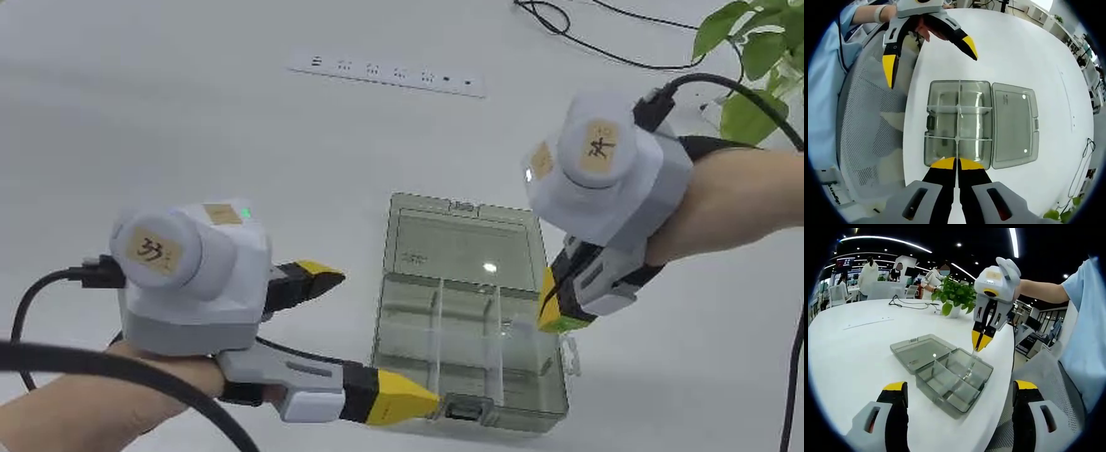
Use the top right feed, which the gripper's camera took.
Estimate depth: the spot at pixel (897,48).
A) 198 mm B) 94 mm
B
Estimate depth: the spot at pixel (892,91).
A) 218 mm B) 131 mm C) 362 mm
A
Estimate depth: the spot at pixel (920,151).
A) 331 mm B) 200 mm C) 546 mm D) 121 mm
B
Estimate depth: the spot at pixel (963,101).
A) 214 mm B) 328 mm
A
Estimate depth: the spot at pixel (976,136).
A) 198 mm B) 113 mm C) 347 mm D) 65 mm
A
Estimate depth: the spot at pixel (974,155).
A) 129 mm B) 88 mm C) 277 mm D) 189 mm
D
